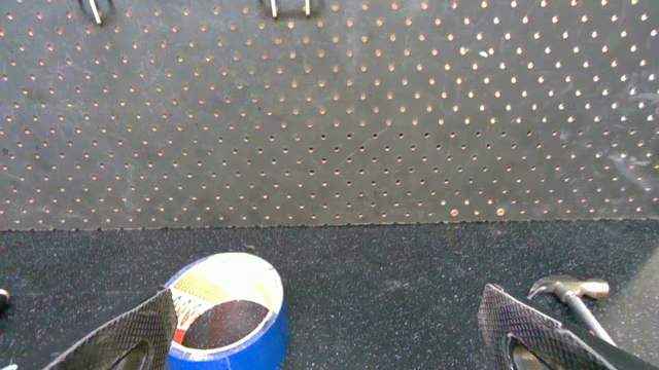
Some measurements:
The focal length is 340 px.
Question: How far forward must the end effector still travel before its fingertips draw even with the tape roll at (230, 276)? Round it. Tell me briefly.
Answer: Estimated 6 inches.

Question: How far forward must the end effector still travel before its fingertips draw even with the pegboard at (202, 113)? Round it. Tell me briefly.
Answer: Estimated 10 inches.

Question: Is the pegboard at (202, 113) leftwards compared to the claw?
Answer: Yes.

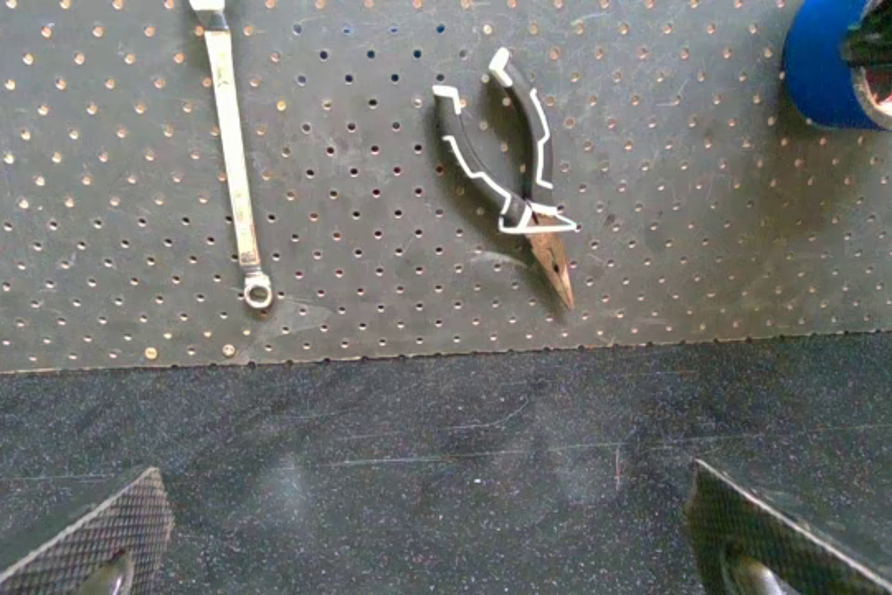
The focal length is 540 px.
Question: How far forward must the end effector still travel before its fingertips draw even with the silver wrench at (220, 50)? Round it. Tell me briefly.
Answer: Estimated 9 inches.

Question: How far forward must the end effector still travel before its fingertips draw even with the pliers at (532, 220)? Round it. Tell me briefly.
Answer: Estimated 10 inches.

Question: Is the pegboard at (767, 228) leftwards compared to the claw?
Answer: No.

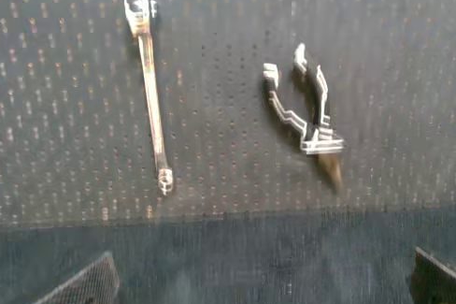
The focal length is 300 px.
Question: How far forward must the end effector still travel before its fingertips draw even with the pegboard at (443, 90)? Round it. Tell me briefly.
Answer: Estimated 11 inches.

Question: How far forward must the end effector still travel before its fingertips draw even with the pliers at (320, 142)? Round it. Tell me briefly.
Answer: Estimated 10 inches.

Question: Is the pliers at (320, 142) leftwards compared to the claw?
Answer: No.

